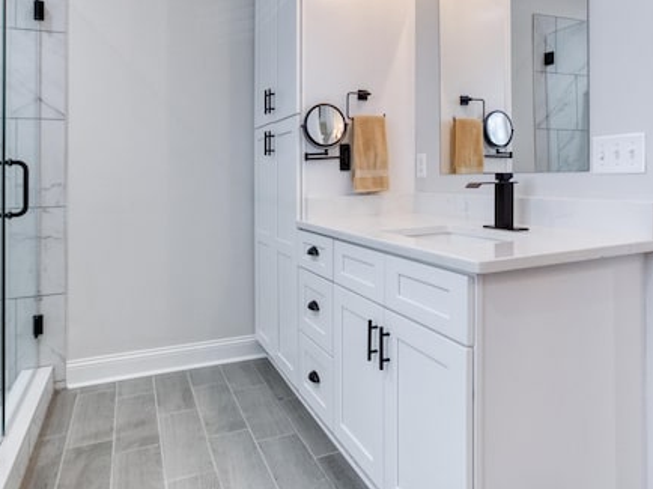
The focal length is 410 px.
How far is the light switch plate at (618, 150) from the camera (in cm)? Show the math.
Edge pixels: (591, 153), (645, 153)
Actual size ≈ 16.3 cm
Size in the image = 645 − 591 = 54 px
Depth = focal length × actual size ÷ size in the image = 410 × 16.3 ÷ 54 = 123.8 cm
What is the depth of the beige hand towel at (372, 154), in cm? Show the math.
Edge pixels: (370, 114), (370, 193)
Actual size ≈ 36.2 cm
Size in the image = 193 − 114 = 79 px
Depth = focal length × actual size ÷ size in the image = 410 × 36.2 ÷ 79 = 187.9 cm
